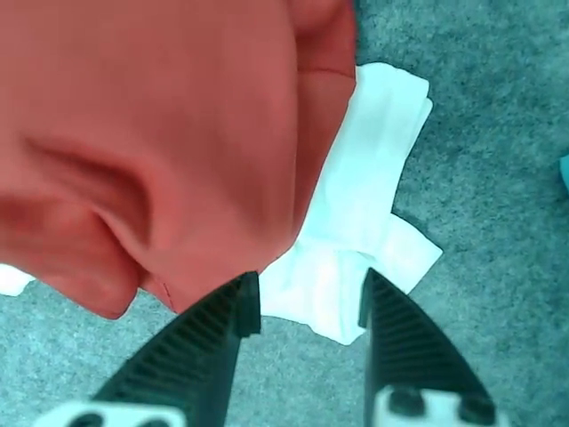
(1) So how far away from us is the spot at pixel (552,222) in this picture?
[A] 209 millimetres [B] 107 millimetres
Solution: [A]
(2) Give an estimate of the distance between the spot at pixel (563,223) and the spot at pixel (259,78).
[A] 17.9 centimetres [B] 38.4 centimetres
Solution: [A]
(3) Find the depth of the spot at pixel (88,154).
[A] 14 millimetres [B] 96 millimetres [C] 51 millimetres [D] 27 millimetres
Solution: [B]
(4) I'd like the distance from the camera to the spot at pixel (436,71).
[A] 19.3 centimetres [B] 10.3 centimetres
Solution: [A]
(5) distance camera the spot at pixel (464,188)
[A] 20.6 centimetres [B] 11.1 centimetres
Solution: [A]
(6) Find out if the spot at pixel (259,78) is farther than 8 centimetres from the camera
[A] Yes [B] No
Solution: [A]
